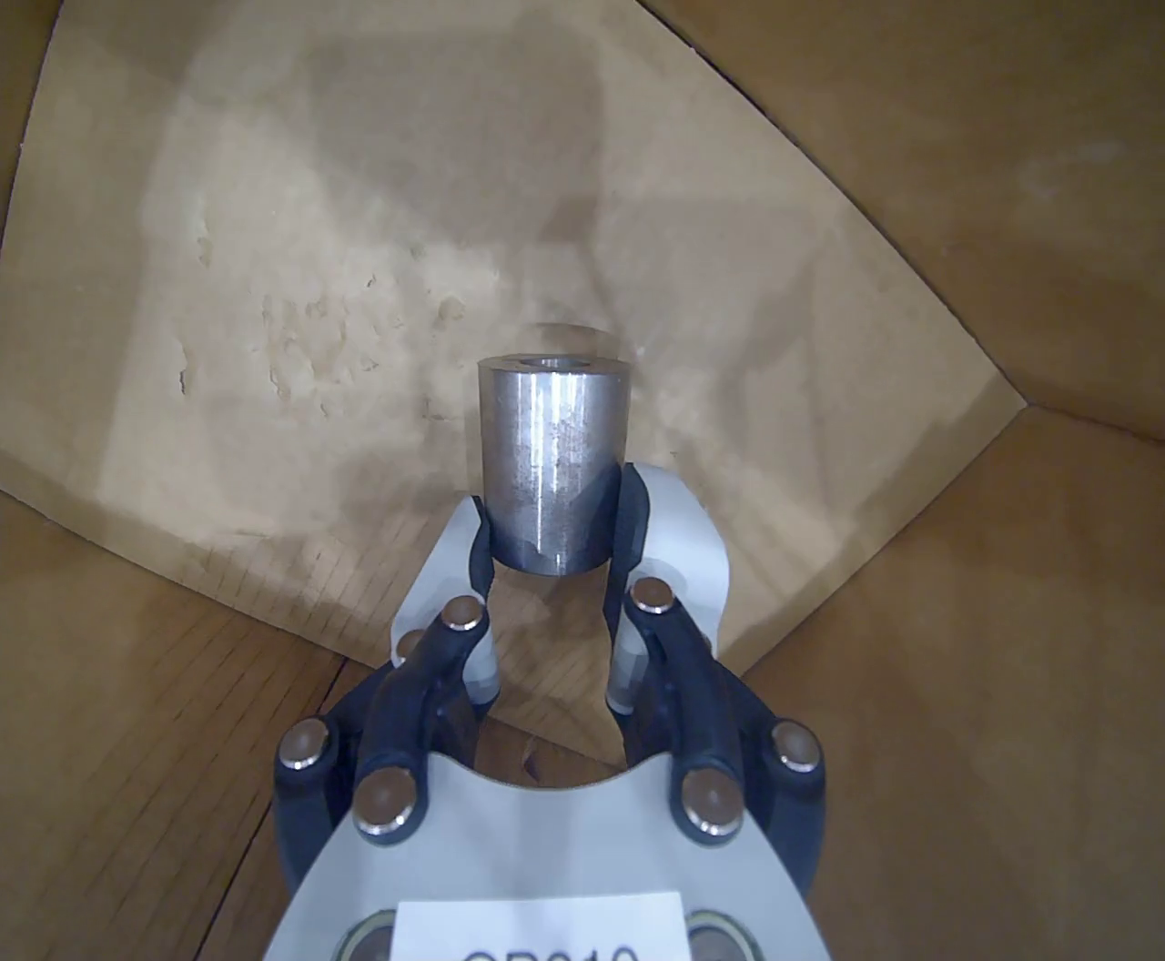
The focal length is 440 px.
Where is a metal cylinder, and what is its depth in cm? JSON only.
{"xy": [552, 411], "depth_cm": 9.9}
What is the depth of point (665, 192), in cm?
11.0
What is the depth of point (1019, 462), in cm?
13.2
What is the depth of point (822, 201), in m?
0.111
